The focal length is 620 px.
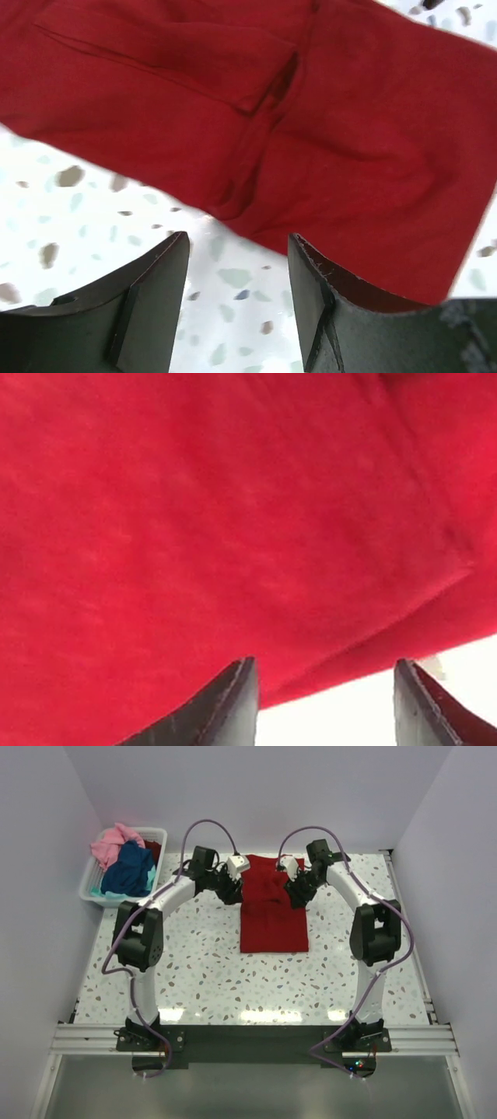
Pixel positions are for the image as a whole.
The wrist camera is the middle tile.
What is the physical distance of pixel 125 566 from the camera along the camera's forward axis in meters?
0.203

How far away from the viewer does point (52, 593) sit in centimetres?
20.6

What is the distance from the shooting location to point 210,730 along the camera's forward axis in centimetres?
9.7

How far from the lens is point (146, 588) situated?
0.673ft

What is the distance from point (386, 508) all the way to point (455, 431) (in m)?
0.031

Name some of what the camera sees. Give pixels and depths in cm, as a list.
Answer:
- red cloth (163,468): 19.4 cm

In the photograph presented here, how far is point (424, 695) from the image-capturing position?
11.2 cm

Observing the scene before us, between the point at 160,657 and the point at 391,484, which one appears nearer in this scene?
the point at 391,484

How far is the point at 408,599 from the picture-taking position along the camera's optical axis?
0.202 metres

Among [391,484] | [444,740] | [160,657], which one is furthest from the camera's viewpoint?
[160,657]

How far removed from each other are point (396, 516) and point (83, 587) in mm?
103

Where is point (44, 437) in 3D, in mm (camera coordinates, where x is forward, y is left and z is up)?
(192, 59, 35)

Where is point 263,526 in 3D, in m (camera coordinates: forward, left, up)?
(0.197, -0.005, 0.010)

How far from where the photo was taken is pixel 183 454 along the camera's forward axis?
7.55 inches

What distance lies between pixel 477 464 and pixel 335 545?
0.167ft

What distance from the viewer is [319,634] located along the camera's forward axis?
0.208 meters

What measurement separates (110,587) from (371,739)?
109 mm

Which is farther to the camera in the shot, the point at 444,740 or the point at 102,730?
the point at 102,730
